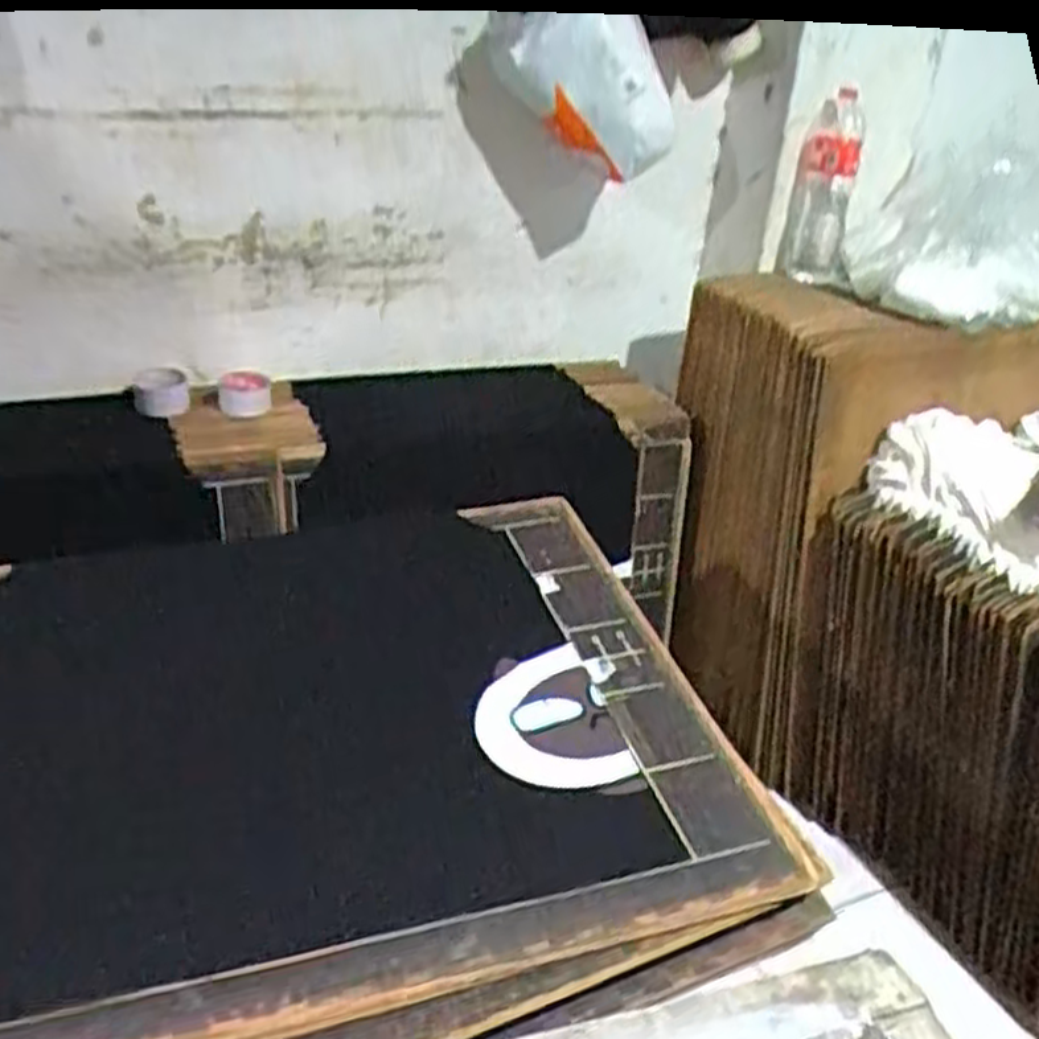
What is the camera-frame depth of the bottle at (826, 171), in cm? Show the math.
Edge pixels: (839, 87), (814, 282)
True size across the view ≈ 34.7 cm
Apparent size = √((839 − 814)² + (282 − 87)²) = 197 px
Focal length ≈ 1010 px
Distance = focal length × true size / apparent size = 1010 × 34.7 / 197 = 177.9 cm
